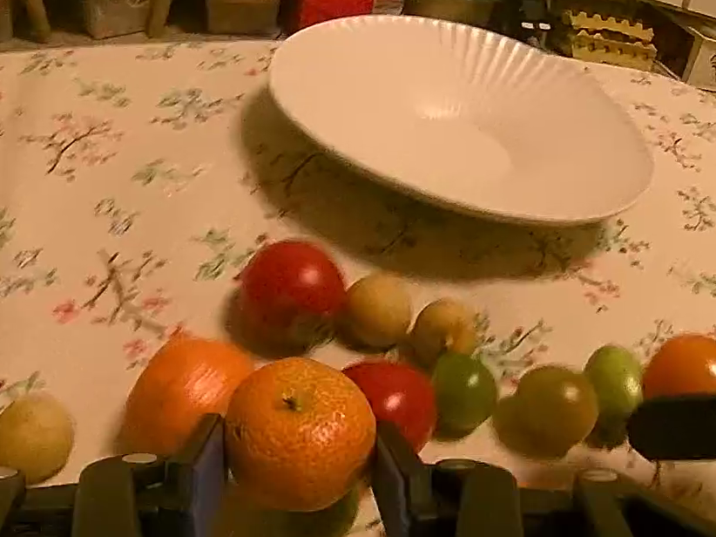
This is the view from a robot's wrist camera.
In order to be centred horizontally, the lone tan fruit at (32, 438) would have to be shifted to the right.
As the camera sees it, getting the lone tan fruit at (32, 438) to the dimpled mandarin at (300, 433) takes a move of 8.0 cm right, 1.4 cm up and 4.4 cm back.
